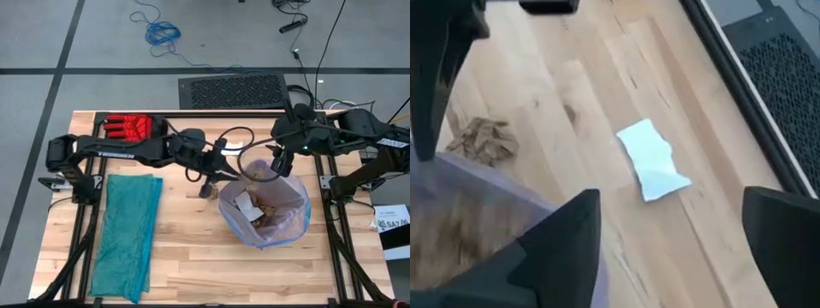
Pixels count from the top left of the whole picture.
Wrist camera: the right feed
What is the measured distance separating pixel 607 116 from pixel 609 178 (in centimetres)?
8.1

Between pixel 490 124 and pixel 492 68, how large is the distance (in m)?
0.09

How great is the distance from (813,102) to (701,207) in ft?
1.65

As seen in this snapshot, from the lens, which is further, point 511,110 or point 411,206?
point 511,110

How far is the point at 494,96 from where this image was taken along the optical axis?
1.605 feet

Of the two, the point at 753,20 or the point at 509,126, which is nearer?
the point at 509,126

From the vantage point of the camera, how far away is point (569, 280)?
8.1cm

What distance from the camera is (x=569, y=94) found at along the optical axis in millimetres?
510

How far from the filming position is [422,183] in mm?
252

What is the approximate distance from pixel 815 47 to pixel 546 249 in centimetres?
194.4

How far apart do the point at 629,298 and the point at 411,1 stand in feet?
1.21

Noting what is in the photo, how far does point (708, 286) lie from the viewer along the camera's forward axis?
0.47 metres

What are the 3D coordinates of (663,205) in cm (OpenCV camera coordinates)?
(6.1, 6.2, 49.1)

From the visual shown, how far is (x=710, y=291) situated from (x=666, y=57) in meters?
0.31

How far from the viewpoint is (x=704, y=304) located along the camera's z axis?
46.2 centimetres

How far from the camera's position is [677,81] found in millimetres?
550

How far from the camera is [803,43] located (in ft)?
2.93

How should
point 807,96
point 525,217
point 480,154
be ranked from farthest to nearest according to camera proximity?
point 807,96
point 480,154
point 525,217

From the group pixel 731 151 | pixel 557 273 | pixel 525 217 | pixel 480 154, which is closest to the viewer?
pixel 557 273

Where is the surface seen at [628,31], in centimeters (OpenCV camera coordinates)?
(2.0, -17.4, 55.9)

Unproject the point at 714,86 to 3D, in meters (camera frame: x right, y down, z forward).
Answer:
(0.143, -0.096, 0.559)

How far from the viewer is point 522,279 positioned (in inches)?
2.55

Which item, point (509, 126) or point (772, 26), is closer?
point (509, 126)
